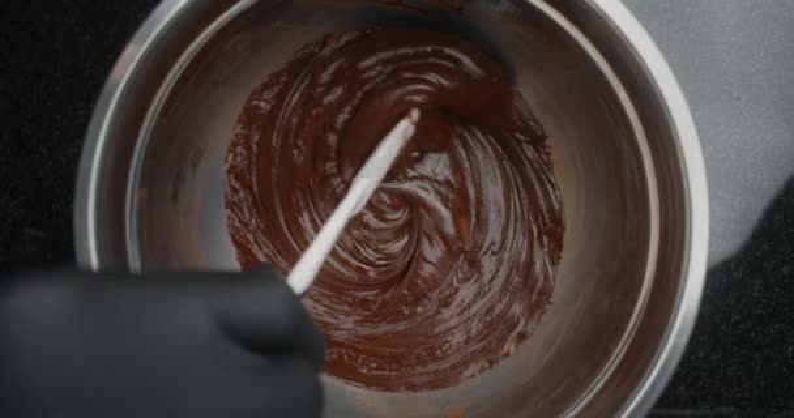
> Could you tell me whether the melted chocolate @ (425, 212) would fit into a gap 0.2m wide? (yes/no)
Yes.
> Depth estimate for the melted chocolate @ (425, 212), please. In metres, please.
0.525m.
